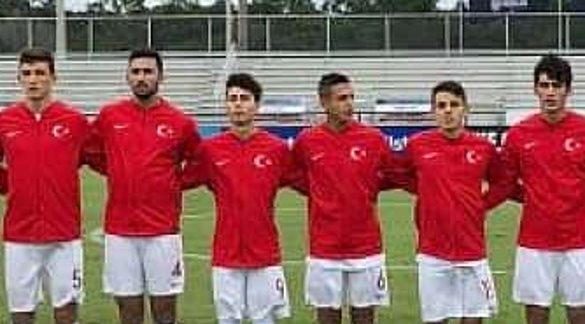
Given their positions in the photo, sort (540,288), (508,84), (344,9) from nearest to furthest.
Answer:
1. (540,288)
2. (508,84)
3. (344,9)

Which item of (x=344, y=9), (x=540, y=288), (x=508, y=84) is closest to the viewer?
(x=540, y=288)

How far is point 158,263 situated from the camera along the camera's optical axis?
973 cm

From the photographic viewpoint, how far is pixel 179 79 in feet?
169

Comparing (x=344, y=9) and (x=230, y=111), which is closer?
(x=230, y=111)

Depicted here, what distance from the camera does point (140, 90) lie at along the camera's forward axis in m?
9.83

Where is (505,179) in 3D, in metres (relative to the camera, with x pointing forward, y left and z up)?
(9.81, -1.37, -0.11)

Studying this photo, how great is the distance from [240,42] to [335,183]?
4294 centimetres

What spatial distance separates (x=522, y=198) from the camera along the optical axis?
9.80 metres

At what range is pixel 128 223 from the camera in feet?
32.0

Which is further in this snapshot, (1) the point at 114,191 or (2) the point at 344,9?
(2) the point at 344,9

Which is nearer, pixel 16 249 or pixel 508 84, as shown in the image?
pixel 16 249

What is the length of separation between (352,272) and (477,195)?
93 cm

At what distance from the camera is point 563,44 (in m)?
49.9

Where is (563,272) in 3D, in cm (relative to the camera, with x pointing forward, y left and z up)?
(957, -170, -69)

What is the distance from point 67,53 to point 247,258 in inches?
1632

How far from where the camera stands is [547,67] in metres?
9.57

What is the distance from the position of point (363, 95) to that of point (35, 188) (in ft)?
134

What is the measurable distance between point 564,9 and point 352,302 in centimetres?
4333

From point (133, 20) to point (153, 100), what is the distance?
40855 millimetres

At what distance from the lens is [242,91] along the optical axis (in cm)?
984

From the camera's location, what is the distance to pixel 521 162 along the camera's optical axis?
9713 mm

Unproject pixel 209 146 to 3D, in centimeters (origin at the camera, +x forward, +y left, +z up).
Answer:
(990, 53, 10)
